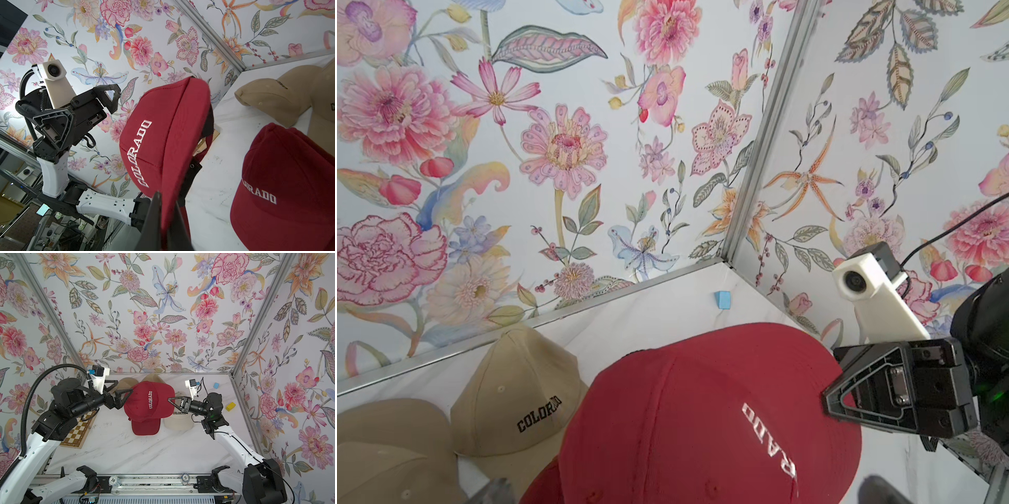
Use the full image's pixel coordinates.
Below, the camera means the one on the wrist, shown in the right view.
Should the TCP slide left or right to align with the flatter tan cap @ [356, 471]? left
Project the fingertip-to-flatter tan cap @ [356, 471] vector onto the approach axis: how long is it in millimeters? 172 millimeters
